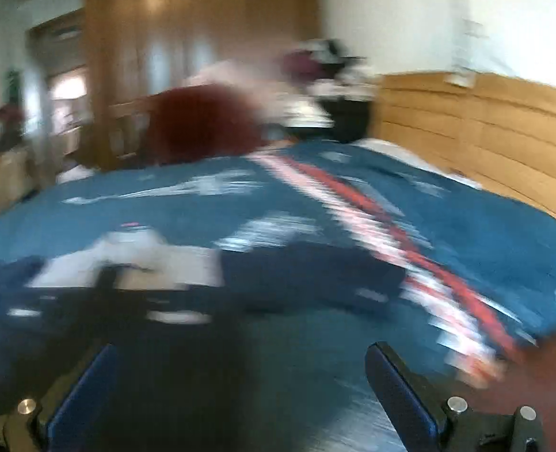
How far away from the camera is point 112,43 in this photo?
1637 mm

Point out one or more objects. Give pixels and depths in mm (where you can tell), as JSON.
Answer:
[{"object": "wooden headboard", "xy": [508, 132]}, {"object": "tall wooden wardrobe", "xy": [198, 37], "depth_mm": 1823}, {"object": "blue cover", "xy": [484, 237], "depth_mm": 507}]

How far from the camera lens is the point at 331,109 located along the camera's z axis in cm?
154.4

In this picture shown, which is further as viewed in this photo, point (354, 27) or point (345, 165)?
point (354, 27)

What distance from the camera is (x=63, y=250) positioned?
0.610 meters

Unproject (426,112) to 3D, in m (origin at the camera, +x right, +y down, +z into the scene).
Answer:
(0.664, -0.514, 1.104)

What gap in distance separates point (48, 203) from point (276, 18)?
205.3 cm

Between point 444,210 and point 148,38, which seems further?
point 148,38

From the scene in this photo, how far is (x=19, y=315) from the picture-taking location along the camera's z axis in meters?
0.363

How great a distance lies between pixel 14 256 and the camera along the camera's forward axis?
561 mm

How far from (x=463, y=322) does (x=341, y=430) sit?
0.288 meters

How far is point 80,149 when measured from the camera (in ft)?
6.766

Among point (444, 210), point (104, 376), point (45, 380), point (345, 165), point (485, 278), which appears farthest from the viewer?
point (345, 165)

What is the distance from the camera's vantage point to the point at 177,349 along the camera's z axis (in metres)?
0.362

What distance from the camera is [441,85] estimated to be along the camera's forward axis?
995mm

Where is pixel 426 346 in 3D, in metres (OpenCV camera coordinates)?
(0.228, 0.170, 0.369)

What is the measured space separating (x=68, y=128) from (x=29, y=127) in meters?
0.394

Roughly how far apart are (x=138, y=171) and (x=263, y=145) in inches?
29.20
